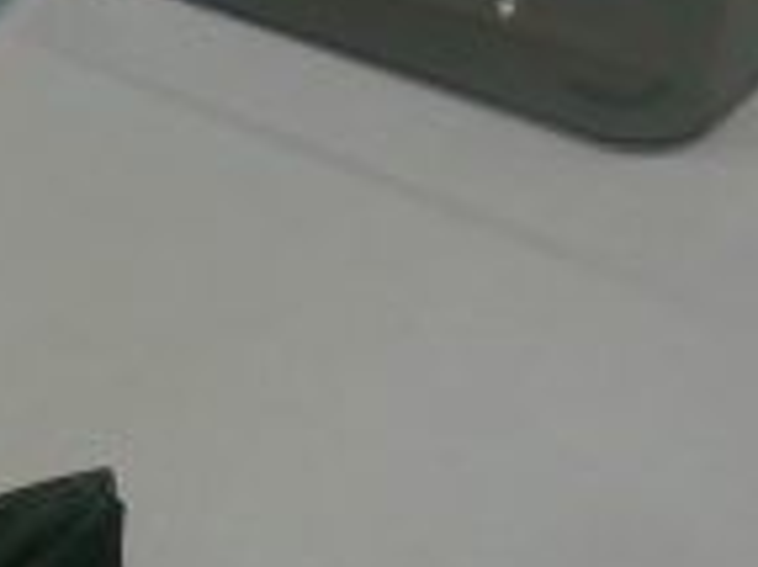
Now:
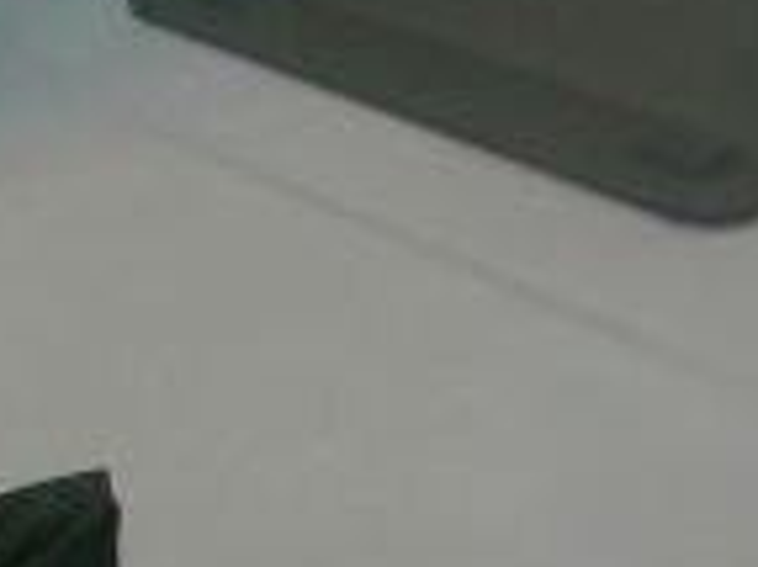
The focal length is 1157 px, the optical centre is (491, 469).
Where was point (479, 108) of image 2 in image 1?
[410, 37]
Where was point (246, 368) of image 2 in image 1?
[166, 274]
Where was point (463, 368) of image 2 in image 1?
[388, 275]
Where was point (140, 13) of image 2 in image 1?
out of view
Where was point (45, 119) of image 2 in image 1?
out of view
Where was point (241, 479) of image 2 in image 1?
[157, 374]
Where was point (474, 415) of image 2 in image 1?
[398, 318]
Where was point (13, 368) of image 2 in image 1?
out of view
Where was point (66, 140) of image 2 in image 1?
out of view
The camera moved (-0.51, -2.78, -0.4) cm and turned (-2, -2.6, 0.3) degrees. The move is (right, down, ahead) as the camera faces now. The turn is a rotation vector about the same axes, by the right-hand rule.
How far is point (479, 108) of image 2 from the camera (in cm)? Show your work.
In image 1: (410, 37)
Lens distortion: small
Without the rotation = (410, 37) rotated by (2, 2.6, -0.3) degrees = (459, -8)
Disparity in y = -8 − 108 = -116 px
Pixels from centre = -8 − 469 = -477 px
Depth = (focal length × move down − pixels from centre × move ahead) ÷ disparity = (1157 × (-2.78) − (-477) × (-0.4)) ÷ (-116) = (-3216.46 − 190.8) ÷ (-116) = -3407.26 ÷ (-116) = 29.4 cm
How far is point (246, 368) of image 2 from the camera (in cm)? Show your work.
In image 1: (166, 274)
Lens distortion: small
Without the rotation = (166, 274) rotated by (2, 2.6, -0.3) degrees = (219, 236)
Disparity in y = 236 − 368 = -132 px
Pixels from centre = 236 − 469 = -233 px
Depth = (focal length × move down − pixels from centre × move ahead) ÷ disparity = (1157 × (-2.78) − (-233) × (-0.4)) ÷ (-132) = (-3216.46 − 93.2) ÷ (-132) = -3309.66 ÷ (-132) = 25.1 cm
